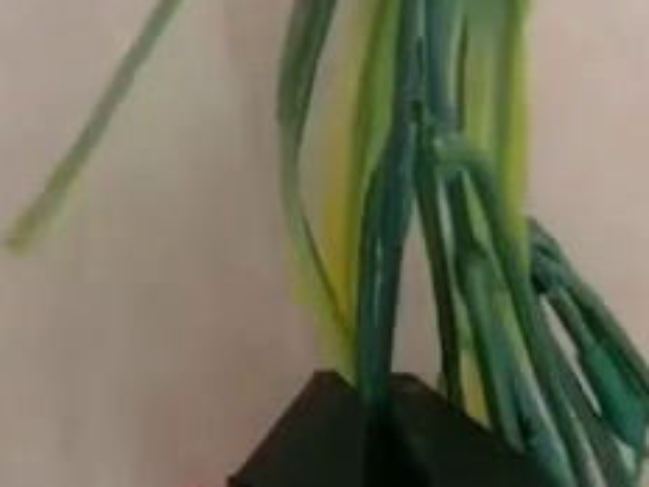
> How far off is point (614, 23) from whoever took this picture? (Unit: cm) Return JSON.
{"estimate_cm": 15.1}
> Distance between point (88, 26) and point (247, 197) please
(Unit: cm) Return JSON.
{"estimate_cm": 3.5}
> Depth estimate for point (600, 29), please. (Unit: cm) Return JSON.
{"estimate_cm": 15.1}
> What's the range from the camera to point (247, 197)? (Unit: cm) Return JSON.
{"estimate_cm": 13.9}
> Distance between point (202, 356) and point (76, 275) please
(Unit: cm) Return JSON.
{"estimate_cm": 2.3}
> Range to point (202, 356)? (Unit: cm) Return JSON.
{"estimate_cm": 13.9}
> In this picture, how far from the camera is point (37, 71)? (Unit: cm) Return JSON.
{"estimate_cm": 13.3}
